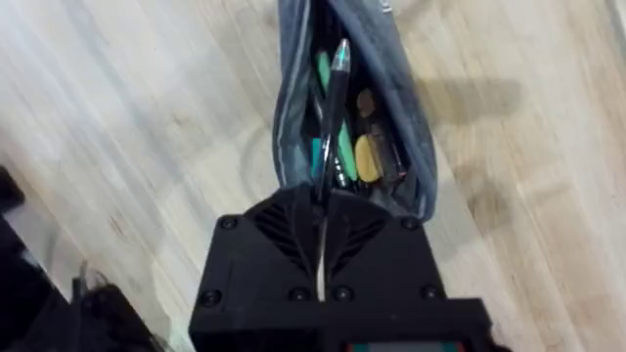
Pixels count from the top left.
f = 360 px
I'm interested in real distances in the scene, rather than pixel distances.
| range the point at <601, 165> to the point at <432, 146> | 189 millimeters |
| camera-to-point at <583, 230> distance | 337 millimeters |
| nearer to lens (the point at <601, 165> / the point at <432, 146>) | The point at <432, 146> |
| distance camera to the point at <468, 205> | 341 millimeters |
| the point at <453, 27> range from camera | 303 millimeters |
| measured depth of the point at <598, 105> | 308 millimeters |
